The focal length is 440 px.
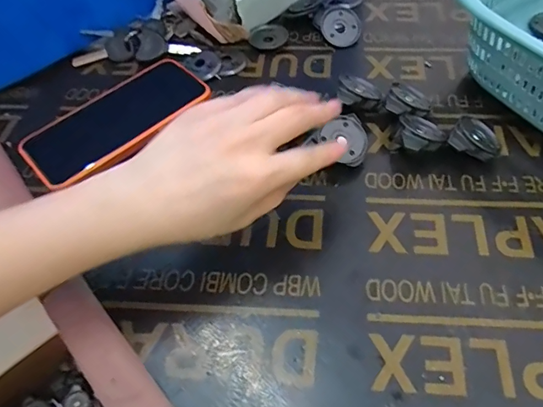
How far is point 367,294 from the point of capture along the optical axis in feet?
0.992

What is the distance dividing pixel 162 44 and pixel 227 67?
0.263 feet

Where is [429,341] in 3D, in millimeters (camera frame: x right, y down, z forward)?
(104, 91, 280)

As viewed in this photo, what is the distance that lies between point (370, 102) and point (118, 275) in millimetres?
258

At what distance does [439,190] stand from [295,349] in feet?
0.570

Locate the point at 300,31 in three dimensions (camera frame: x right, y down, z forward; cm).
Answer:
(3.3, -19.1, 48.3)

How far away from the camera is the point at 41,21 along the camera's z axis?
47.9cm

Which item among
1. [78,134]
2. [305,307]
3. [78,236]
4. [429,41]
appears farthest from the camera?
[429,41]

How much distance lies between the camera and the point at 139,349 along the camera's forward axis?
0.985ft

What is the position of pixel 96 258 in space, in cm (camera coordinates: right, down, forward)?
(-10.2, 3.2, 26.5)

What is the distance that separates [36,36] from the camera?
1.619ft

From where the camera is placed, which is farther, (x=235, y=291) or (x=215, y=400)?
(x=235, y=291)

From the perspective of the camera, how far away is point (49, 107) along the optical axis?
1.463 ft

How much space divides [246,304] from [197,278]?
0.043 m

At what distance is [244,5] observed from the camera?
43.7cm

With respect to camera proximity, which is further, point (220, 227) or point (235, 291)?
point (235, 291)

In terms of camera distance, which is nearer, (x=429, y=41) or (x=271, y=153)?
(x=271, y=153)

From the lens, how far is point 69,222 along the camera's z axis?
0.252 m

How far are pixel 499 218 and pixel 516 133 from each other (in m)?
0.095

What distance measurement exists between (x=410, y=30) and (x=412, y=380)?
372 millimetres

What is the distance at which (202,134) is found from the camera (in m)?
0.261

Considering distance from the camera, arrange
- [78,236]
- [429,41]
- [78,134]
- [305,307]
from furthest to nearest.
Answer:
[429,41] → [78,134] → [305,307] → [78,236]

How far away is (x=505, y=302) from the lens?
288 mm
